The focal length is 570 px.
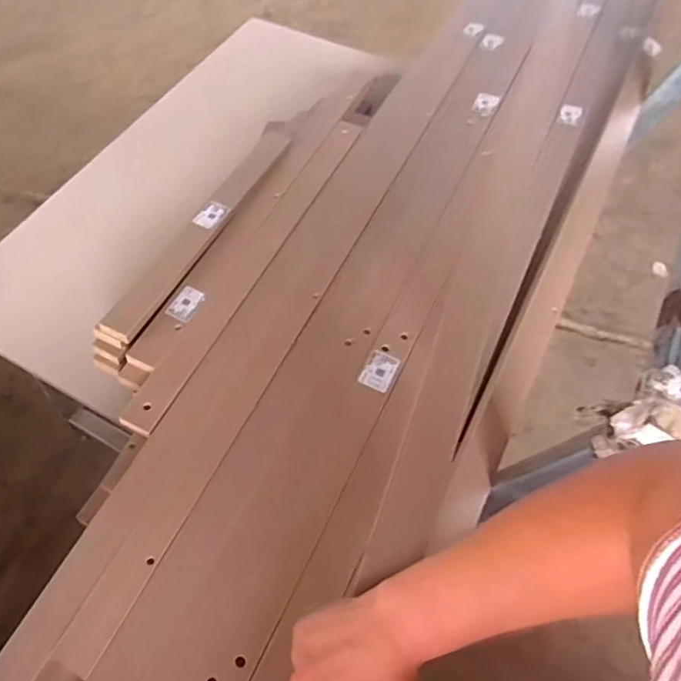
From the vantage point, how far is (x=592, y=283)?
2350mm

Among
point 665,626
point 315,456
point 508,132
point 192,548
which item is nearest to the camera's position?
point 665,626

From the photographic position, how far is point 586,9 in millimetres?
1673

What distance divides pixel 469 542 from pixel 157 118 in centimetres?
143.8

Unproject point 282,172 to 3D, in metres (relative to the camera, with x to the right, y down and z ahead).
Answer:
(-0.118, -0.313, 1.079)

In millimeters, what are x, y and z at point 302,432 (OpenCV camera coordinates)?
(-56, 125, 757)

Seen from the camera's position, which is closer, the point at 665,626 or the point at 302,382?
the point at 665,626

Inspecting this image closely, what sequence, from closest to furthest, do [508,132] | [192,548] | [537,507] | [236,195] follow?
[537,507] < [192,548] < [236,195] < [508,132]

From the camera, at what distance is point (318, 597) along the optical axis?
2.100ft

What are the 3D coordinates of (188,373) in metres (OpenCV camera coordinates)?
(-0.223, 0.049, 0.793)

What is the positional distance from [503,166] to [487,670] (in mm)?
1107

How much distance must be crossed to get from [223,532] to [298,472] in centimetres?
12.3

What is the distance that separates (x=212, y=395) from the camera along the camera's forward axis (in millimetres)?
777

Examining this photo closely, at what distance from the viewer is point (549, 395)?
6.467 ft

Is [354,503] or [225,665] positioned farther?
[354,503]

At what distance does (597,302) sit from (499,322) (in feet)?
4.863

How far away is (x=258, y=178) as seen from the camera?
102.8 centimetres

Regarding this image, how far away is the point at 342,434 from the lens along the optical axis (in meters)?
0.757

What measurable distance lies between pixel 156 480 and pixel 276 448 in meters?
0.162

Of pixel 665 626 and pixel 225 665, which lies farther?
pixel 225 665

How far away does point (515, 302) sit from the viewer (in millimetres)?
972

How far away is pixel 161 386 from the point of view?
2.523 ft

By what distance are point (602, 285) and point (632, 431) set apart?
75.59 inches
